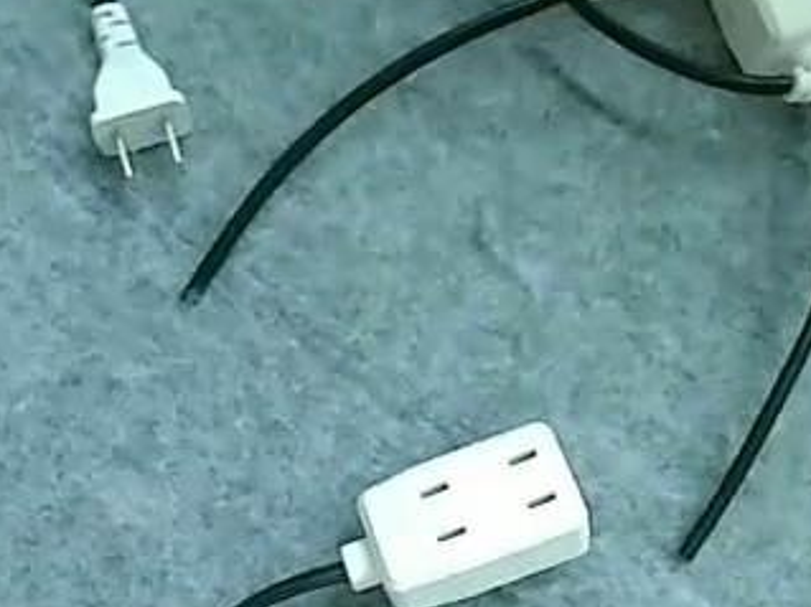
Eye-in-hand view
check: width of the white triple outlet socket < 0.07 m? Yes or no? yes
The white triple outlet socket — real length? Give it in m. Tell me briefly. The real-world length of the white triple outlet socket comes to approximately 0.055 m.
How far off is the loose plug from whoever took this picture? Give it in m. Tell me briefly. The camera sees the loose plug at a depth of 0.279 m.
